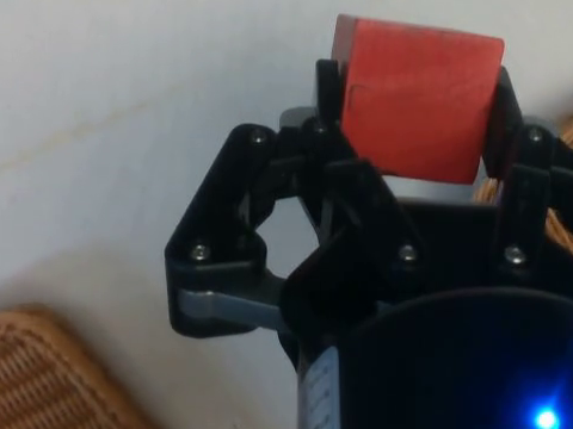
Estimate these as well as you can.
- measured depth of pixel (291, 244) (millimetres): 477
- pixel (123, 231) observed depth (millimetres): 467
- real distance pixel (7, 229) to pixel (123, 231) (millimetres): 69
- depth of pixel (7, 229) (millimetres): 462
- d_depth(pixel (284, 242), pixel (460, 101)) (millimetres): 275
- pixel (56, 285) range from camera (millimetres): 481
